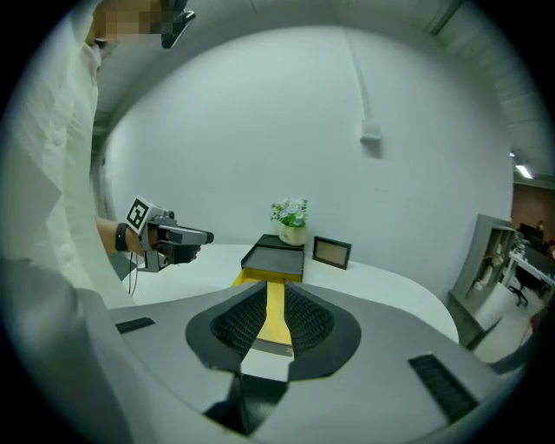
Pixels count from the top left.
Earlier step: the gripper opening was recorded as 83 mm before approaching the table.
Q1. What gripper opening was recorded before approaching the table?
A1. 83 mm

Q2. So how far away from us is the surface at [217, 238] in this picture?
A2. Roughly 77.1 cm from the viewpoint.

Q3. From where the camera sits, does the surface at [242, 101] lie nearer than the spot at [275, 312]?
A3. No

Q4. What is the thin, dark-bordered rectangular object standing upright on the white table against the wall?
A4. A picture frame

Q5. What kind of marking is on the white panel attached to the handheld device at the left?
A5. Black-and-white square marker pattern

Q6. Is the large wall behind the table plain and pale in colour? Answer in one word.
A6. Yes

